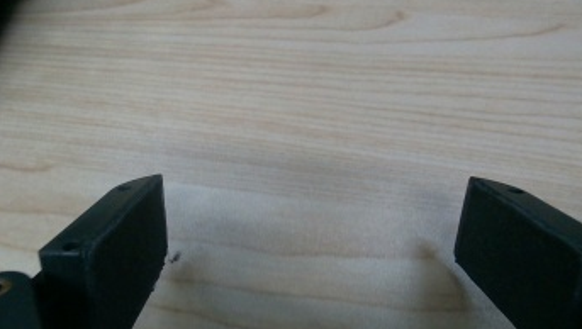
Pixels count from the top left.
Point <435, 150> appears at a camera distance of 12.7 cm.
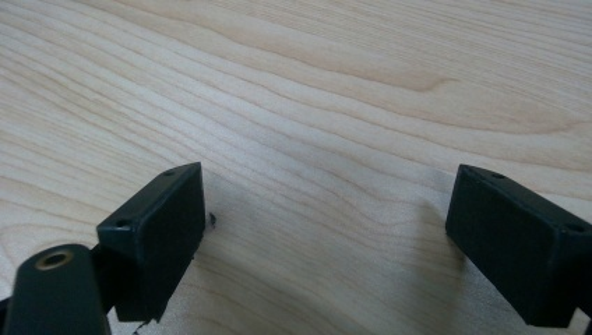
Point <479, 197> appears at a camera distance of 7.9 cm.
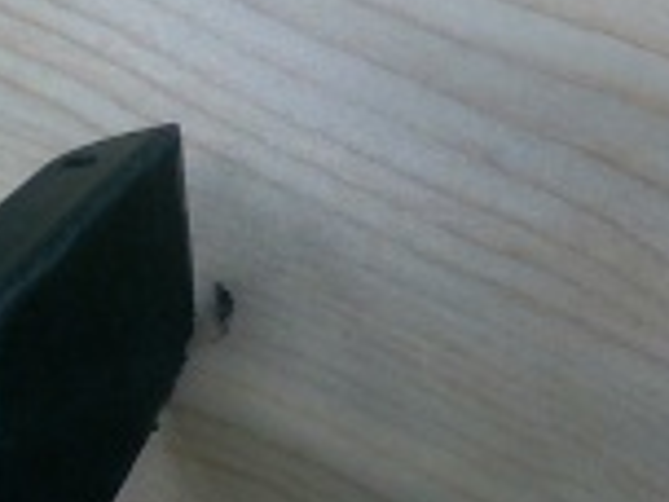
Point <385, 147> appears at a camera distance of 11.6 cm.
